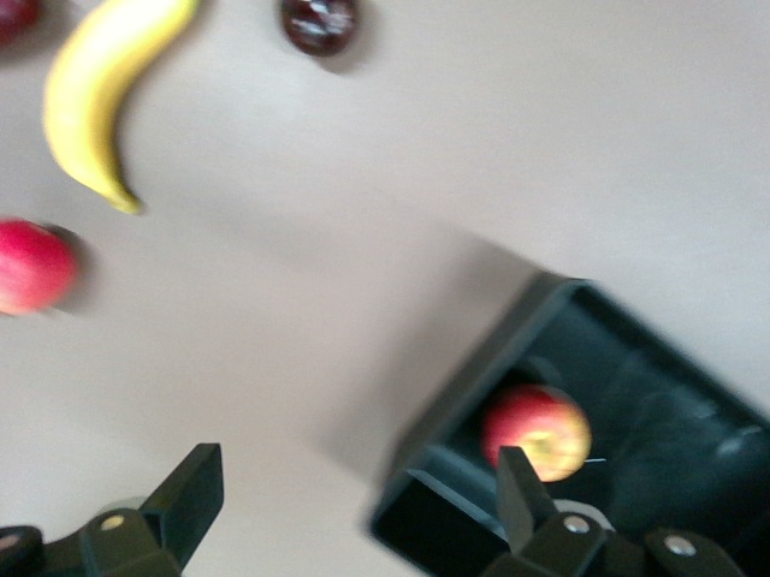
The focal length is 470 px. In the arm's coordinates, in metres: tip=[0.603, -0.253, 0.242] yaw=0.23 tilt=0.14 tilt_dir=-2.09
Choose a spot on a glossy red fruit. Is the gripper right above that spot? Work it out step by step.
Glossy red fruit: at (319, 27)
Going straight down, the gripper lands at: (404, 310)
Error right in the picture ~ -0.053 m
Error up in the picture ~ 0.213 m
Picture right, in the arm's axes = (cos(yaw), sin(yaw)) = (cos(0.23), sin(0.23)) = (0.974, 0.228)
Picture up, in the arm's axes = (-sin(yaw), cos(yaw)) = (-0.228, 0.974)
Move = error right * picture right + error up * picture up = -0.053 * (0.974, 0.228) + 0.213 * (-0.228, 0.974) = (-0.100, 0.195) m
New position = tip + move = (0.603, -0.253) + (-0.100, 0.195) = (0.503, -0.058) m
Length of the move = sqrt((-0.100)**2 + 0.195**2) = 0.219 m
Lined up (within 0.02 m)? 0.219 >= 0.02, so no
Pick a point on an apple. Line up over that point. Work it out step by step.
Apple: at (39, 267)
Going straight down, the gripper lands at: (404, 310)
Error right in the picture ~ -0.297 m
Error up in the picture ~ 0.046 m
Picture right, in the arm's axes = (cos(yaw), sin(yaw)) = (cos(0.23), sin(0.23)) = (0.974, 0.228)
Picture up, in the arm's axes = (-sin(yaw), cos(yaw)) = (-0.228, 0.974)
Move = error right * picture right + error up * picture up = -0.297 * (0.974, 0.228) + 0.046 * (-0.228, 0.974) = (-0.300, -0.023) m
New position = tip + move = (0.603, -0.253) + (-0.300, -0.023) = (0.303, -0.276) m
Length of the move = sqrt((-0.300)**2 + (-0.023)**2) = 0.301 m
Already lined up (within 0.02 m)? 0.301 >= 0.02, so no
